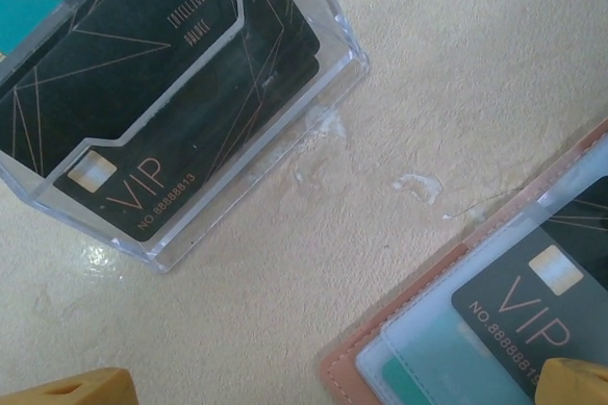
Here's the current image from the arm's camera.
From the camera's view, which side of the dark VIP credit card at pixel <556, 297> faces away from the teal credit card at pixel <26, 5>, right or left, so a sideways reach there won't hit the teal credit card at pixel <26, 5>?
right

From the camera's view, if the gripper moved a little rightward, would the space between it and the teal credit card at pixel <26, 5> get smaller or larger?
larger

